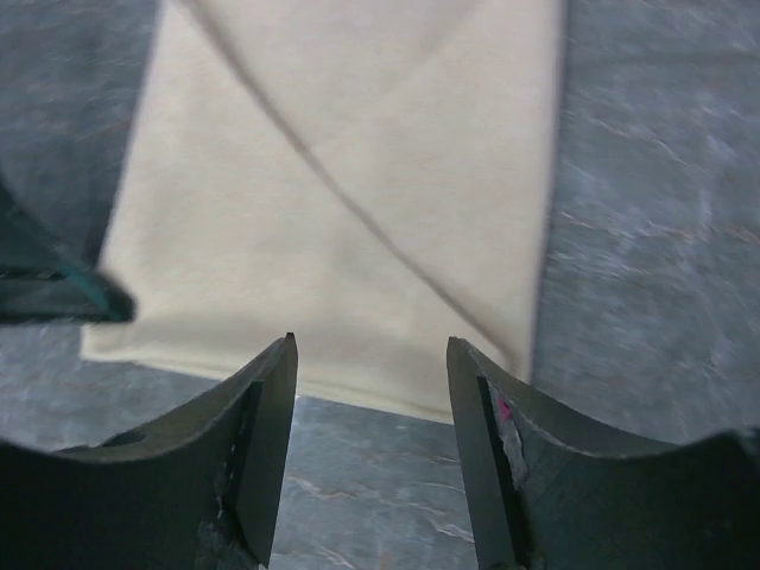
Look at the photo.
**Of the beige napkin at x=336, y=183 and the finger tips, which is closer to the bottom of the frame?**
The finger tips are closer to the bottom edge than the beige napkin at x=336, y=183.

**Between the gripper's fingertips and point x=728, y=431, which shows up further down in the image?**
In the image, point x=728, y=431 appears further down.

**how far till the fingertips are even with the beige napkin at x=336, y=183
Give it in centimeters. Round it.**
The beige napkin at x=336, y=183 is 12cm ahead.

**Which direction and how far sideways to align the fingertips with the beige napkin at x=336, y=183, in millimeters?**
About 19mm to the left.

